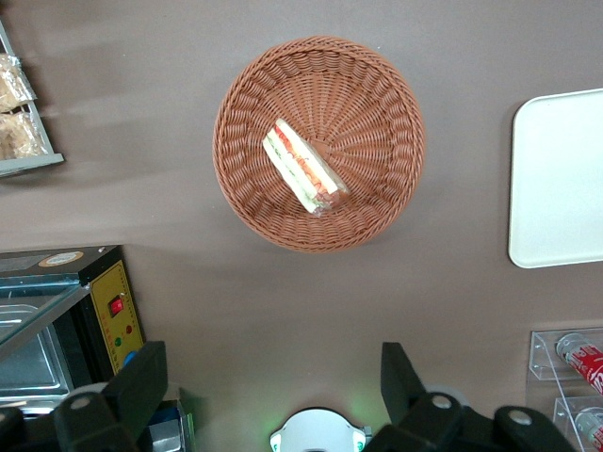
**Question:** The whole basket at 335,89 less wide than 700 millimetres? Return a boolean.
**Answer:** True

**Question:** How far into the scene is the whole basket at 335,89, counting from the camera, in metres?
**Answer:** 0.520 metres

